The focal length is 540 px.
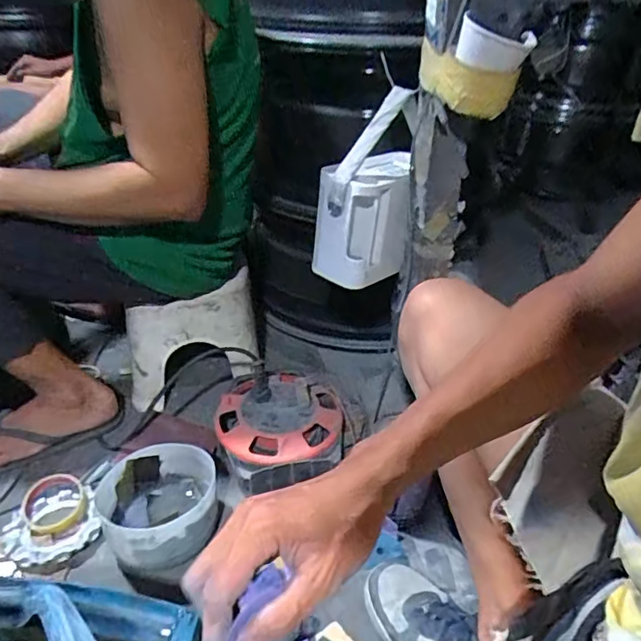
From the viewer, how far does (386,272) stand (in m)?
0.804

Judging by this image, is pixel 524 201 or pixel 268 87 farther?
pixel 524 201

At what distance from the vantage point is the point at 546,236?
60.18 inches

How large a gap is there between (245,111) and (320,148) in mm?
213

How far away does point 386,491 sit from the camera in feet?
1.189

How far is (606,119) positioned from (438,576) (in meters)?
1.441

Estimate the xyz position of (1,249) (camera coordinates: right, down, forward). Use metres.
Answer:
(-0.410, -0.091, 0.698)

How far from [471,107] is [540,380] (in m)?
0.351

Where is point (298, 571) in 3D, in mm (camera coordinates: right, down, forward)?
(-14, 155, 335)

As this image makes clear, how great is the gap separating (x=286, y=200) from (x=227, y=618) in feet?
2.502

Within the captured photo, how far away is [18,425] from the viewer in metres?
0.860

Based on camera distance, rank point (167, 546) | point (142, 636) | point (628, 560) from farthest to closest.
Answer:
point (167, 546), point (142, 636), point (628, 560)

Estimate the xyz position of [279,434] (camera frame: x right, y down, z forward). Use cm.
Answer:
(-6.2, 17.3, 82.3)

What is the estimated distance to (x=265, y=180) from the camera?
2.887 feet

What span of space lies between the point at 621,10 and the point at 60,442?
165.7 centimetres

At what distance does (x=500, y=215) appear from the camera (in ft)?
4.946

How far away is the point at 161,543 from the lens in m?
0.680

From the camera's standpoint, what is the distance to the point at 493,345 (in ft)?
1.425

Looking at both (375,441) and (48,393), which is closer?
(375,441)

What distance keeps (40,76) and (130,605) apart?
4.456ft

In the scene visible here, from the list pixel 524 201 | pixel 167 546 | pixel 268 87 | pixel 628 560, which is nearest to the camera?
pixel 628 560

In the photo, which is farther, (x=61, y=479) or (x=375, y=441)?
(x=61, y=479)

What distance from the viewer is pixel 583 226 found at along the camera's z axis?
1562 millimetres
